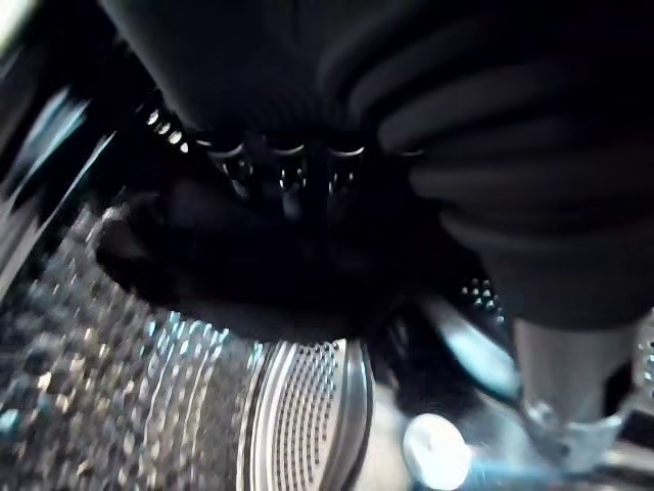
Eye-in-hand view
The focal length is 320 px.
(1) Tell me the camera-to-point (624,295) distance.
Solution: 5.9 cm
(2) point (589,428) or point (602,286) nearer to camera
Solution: Point (602,286)
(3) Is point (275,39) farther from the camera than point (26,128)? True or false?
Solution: False
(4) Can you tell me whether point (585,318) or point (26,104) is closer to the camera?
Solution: Point (585,318)
